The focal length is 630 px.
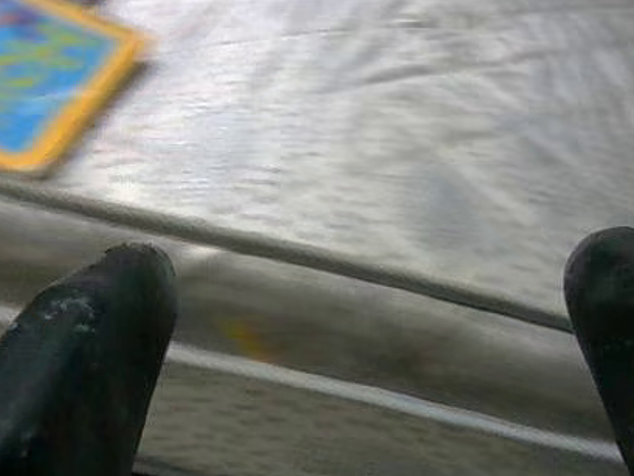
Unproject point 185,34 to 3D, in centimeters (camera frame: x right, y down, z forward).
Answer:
(-10.7, -16.6, 51.9)

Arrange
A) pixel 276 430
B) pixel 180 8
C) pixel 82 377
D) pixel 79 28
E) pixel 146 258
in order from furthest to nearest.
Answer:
pixel 180 8
pixel 79 28
pixel 276 430
pixel 146 258
pixel 82 377

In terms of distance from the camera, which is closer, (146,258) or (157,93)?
(146,258)

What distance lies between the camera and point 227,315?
34.3cm

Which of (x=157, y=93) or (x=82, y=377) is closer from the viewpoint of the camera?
(x=82, y=377)

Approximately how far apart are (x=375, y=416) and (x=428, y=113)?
0.802ft

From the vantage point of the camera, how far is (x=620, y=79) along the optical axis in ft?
2.074

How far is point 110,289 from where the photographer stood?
0.256ft

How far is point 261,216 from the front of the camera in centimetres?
36.5

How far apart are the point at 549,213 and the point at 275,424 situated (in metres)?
0.225

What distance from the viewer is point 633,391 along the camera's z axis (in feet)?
0.264

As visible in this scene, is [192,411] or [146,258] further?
[192,411]

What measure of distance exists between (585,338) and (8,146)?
34.4 cm

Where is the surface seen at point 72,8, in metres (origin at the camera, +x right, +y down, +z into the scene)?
(-0.173, -0.162, 0.450)

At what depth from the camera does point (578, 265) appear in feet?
0.322

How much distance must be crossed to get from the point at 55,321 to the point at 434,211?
0.345 metres

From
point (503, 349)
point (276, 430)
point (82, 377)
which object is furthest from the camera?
point (276, 430)

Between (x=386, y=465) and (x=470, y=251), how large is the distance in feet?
0.471

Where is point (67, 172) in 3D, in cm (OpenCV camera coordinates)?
(-14.3, -3.7, 36.6)

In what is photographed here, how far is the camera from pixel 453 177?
1.414ft

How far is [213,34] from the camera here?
0.527m

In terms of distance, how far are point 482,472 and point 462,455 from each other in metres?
0.023

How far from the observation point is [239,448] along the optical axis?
405 millimetres
